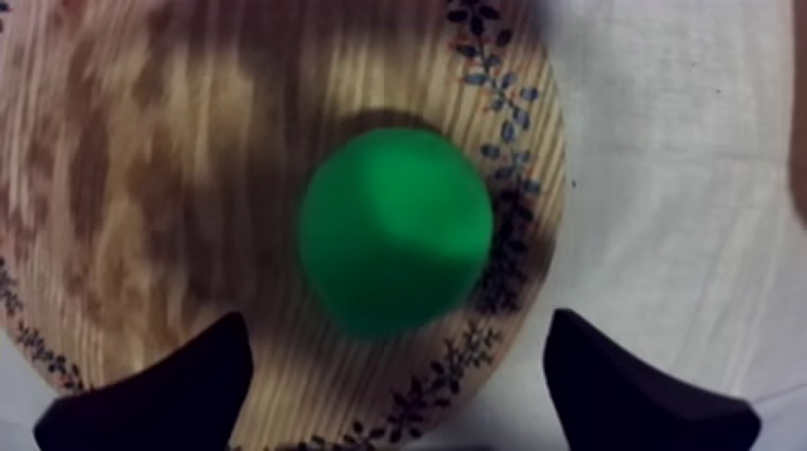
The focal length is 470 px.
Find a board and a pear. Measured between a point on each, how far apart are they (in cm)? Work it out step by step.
Board: at (144, 180), depth ≈ 17.1 cm
Pear: at (394, 230), depth ≈ 12.5 cm
Offset in the image plane ≈ 11.0 cm
Depth offset = 17.1 − 12.5 = 4.6 cm
Straight-line distance = √(offset in the image plane² + depth offset²) = √(11.0² + 4.6²) = 11.9 cm
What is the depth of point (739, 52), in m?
0.17
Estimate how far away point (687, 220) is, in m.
0.20
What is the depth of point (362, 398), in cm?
20.0
